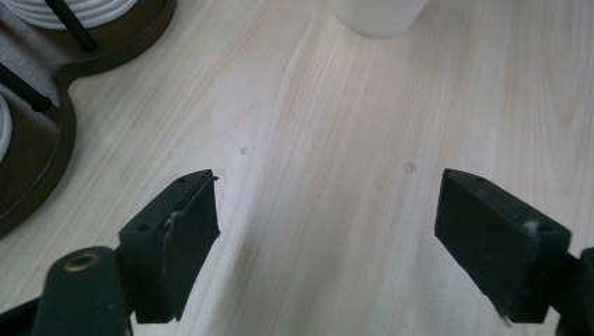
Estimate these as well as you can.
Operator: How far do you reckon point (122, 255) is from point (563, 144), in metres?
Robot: Best guess: 0.214 m.
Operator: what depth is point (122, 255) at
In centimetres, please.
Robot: Point (122, 255) sits about 6.3 cm away.
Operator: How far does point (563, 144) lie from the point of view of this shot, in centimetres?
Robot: Somewhere near 16.7 cm.
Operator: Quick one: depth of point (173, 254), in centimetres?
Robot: Somewhere near 6.8 cm.
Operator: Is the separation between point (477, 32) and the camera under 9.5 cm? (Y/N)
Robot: N
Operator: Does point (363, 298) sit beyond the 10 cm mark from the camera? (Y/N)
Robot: Y
